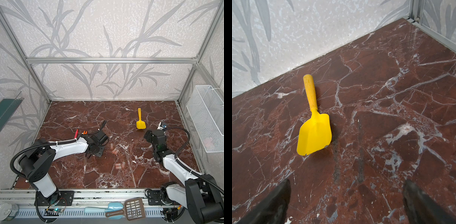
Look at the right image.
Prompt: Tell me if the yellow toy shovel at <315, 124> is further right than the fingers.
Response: no

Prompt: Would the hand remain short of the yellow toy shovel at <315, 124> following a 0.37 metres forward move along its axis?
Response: no

